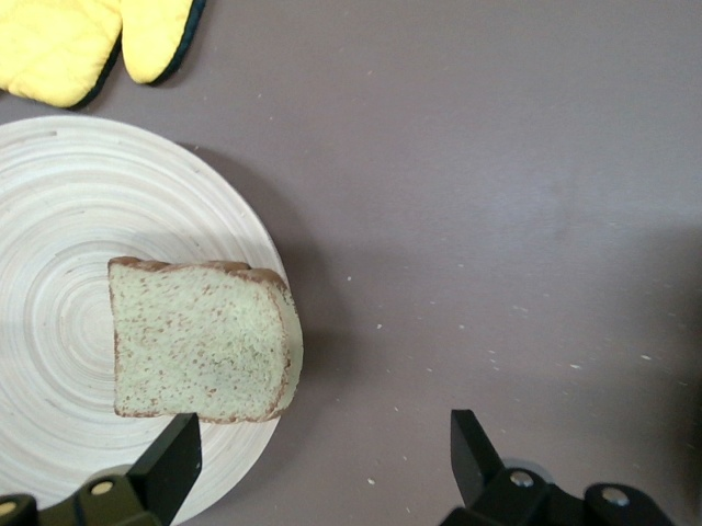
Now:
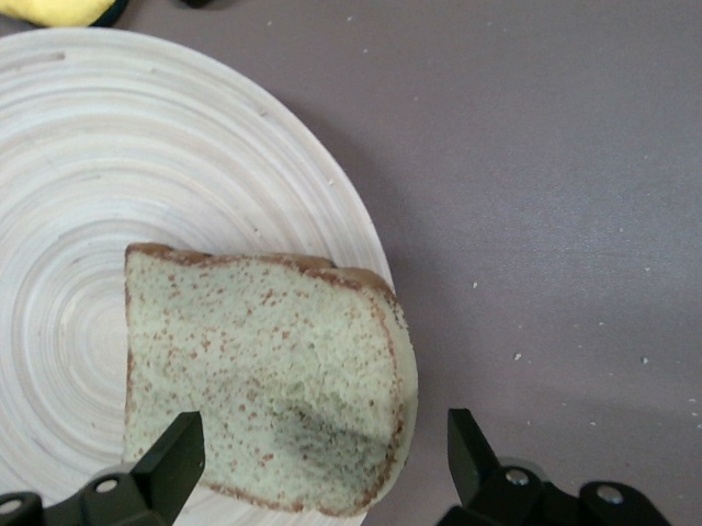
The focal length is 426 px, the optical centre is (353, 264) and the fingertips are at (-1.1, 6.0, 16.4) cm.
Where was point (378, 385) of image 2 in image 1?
[275, 339]
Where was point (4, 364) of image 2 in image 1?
[20, 348]
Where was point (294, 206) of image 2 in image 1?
[221, 229]
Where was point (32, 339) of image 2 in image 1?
[39, 329]
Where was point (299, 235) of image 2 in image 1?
[226, 247]
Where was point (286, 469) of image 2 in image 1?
[224, 397]
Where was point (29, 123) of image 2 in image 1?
[30, 177]
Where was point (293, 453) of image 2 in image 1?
[228, 386]
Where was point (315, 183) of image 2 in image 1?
[233, 215]
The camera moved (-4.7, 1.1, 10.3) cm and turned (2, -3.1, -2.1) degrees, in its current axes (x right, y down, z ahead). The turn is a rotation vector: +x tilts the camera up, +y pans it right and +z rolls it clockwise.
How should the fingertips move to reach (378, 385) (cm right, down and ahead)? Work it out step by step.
Same point in image 1: (275, 339)
Lens distortion: small
Corrected for the turn = (275, 339) rotated by (-2, 3.1, 2.1) degrees = (295, 351)
Disparity in x = 295 - 378 = -83 px
Pixels from centre = 295 - 353 = -58 px
Depth = (focal length × move right - pixels from centre × move ahead) / disparity = (426 × (-4.7) - (-58) × 10.3) / (-83) = (-2002.2 - (-597.4)) / (-83) = -1404.8 / (-83) = 16.9 cm
Right of the camera = (x - centre x) × depth / focal length = (378 - 353) × 16.9 / 426 = 1.0 cm
Down from the camera = (y - centre y) × depth / focal length = (385 - 264) × 16.9 / 426 = 4.8 cm
From the fingertips = (right, down, depth) - fingertips = (1.0, 4.8, 16.9) - (-1.1, 6.0, 16.4) = (2.1, -1.2, 0.5) cm
Between the fingers? maybe
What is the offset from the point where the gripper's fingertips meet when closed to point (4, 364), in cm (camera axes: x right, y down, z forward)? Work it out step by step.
Same point in image 1: (20, 348)
Lens distortion: small
Corrected for the turn = (20, 348) rotated by (-2, 3.1, 2.1) degrees = (51, 348)
Disparity in x = 51 - 4 = 47 px
Pixels from centre = 51 - 353 = -302 px
Depth = (focal length × move right - pixels from centre × move ahead) / disparity = (426 × (-4.7) - (-302) × 10.3) / 47 = (-2002.2 - (-3110.6)) / 47 = 1108.4 / 47 = 23.6 cm
Right of the camera ≈ -19.6 cm
Down from the camera ≈ 5.6 cm
From the fingertips = (right, down, depth) - fingertips = (-19.6, 5.6, 23.6) - (-1.1, 6.0, 16.4) = (-18.5, -0.4, 7.2) cm
Between the fingers? no
